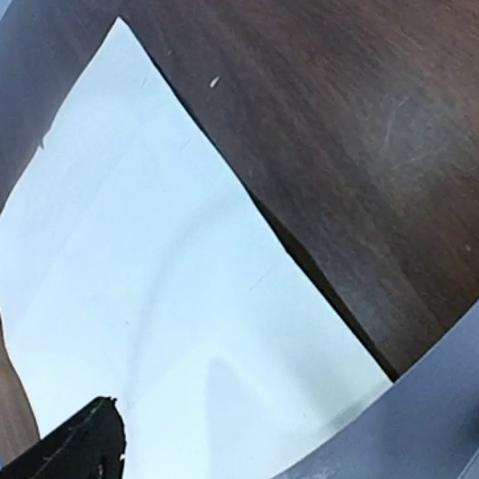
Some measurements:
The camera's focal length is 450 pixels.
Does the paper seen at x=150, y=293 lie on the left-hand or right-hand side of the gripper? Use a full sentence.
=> Compared with the jaws, the paper seen at x=150, y=293 is off to the left.
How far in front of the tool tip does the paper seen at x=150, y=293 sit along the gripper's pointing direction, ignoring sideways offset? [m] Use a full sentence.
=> The along-axis distance from the fingertips to the paper seen at x=150, y=293 works out to 0.071 m.
